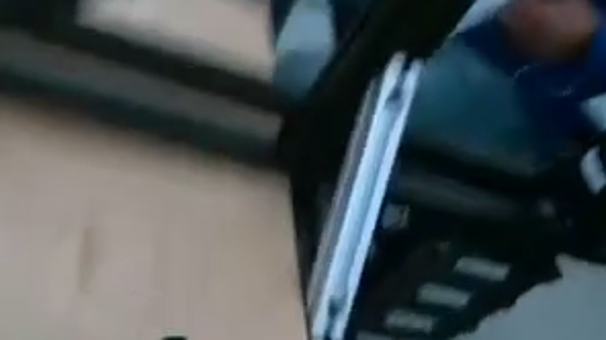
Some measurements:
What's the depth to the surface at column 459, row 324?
0.548 m
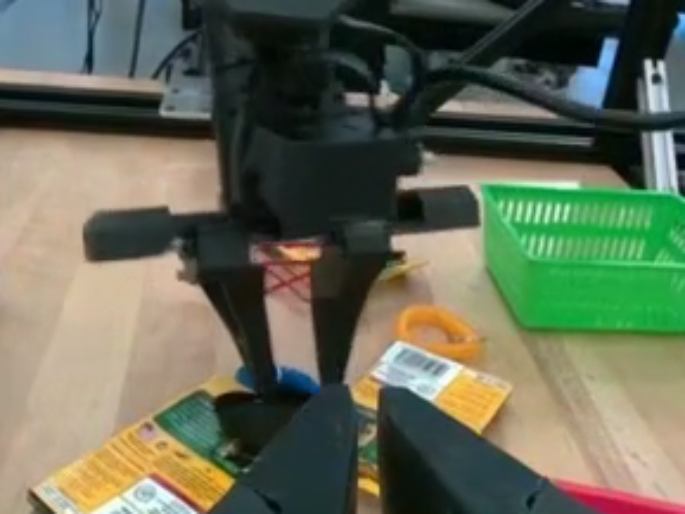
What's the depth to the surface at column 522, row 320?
0.491 m
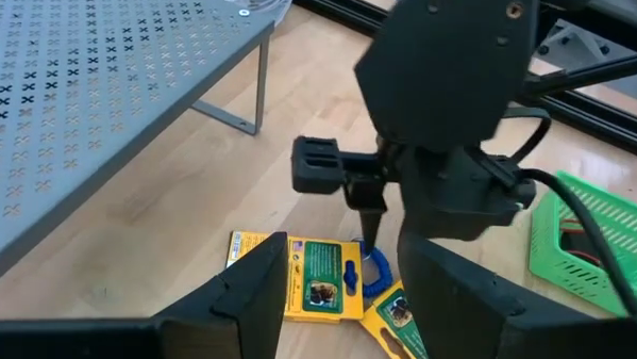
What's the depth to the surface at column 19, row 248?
0.149 m
